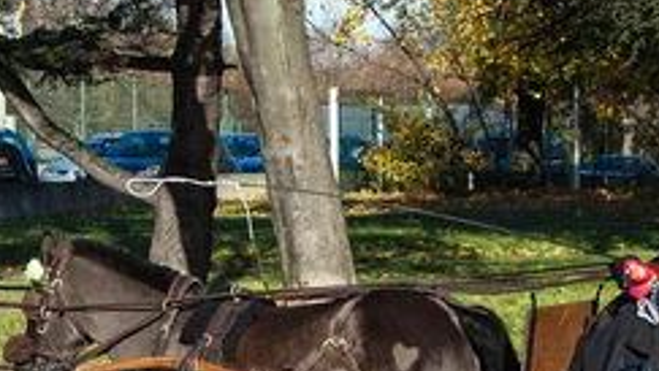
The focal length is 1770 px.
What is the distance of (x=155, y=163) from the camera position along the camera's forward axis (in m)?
39.9

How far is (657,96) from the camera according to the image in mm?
39639

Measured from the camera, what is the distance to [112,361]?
7.85 m

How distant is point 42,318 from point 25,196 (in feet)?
72.6

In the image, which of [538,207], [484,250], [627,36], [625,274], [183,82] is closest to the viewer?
[625,274]

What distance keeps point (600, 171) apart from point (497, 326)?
35231 mm

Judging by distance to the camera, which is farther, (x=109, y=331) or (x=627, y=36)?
(x=627, y=36)

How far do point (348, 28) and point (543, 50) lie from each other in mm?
4849

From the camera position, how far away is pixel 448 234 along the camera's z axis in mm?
23777

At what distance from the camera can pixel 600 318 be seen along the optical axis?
6.83 metres

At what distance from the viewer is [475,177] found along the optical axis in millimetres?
37465

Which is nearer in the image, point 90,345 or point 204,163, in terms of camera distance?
point 90,345

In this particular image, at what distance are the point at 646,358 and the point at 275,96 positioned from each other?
546cm

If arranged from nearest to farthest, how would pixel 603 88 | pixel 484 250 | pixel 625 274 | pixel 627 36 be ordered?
1. pixel 625 274
2. pixel 484 250
3. pixel 627 36
4. pixel 603 88

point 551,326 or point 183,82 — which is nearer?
point 551,326

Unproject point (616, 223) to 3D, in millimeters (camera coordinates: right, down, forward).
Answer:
(4205, 559, 25977)

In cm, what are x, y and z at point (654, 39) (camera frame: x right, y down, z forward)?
(462, -208, 2532)

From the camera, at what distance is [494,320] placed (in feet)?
24.7

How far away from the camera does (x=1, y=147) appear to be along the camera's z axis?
106 ft

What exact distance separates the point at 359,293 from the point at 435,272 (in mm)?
10792

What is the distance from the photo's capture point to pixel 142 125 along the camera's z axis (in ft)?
159

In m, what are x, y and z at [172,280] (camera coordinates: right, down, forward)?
(-0.71, 0.43, 7.97)

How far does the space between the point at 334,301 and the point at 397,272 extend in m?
10.7
